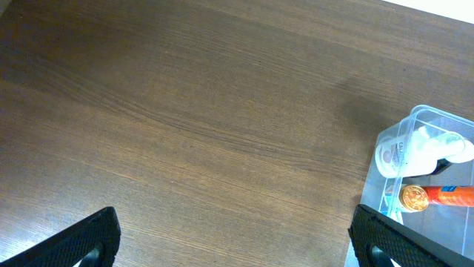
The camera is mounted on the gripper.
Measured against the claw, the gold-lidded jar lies right.
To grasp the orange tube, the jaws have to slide right.
